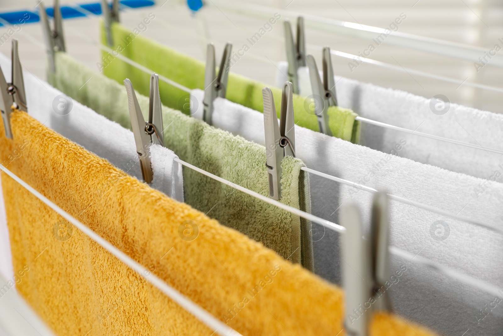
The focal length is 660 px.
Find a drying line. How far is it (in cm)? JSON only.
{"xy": [268, 200], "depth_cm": 38.7}
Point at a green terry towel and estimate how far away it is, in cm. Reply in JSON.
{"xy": [212, 161], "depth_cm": 48.3}
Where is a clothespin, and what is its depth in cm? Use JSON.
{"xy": [278, 135], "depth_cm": 42.9}
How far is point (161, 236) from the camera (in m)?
0.37
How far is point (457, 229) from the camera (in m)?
0.41
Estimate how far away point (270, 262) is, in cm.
33.1
